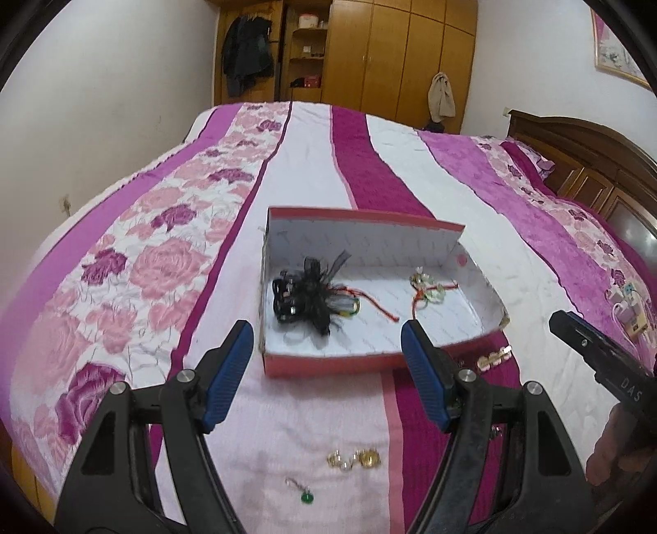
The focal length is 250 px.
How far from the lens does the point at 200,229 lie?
0.354m

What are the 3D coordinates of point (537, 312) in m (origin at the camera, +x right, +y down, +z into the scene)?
(0.341, 0.081, 0.290)

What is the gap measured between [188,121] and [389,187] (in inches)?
97.98

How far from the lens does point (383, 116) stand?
7.259 ft

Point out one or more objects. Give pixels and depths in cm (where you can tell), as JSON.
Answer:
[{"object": "pink-striped bedspread", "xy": [312, 164], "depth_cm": 66.9}, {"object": "pink hair clip", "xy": [494, 358], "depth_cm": 23.0}, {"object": "red cord", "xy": [375, 303]}, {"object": "gold bead bracelet", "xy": [354, 458]}, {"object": "small green pendant", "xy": [306, 498]}, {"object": "red box", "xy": [329, 364], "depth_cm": 18.8}]

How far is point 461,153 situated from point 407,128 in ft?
1.023

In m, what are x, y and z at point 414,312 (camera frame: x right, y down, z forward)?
(0.107, 0.060, 0.282)

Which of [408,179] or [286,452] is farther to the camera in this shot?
[408,179]

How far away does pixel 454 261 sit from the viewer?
338 mm

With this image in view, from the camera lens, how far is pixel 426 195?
1.962 feet

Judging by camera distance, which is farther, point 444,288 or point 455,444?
point 444,288

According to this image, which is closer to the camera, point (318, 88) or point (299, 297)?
point (299, 297)

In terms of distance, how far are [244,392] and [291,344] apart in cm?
6.7

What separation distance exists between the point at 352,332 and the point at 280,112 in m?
1.116

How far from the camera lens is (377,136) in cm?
102.4

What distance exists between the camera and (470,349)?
0.740ft

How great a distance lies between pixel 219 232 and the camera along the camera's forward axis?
352mm

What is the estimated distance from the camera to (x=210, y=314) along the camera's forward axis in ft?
0.812
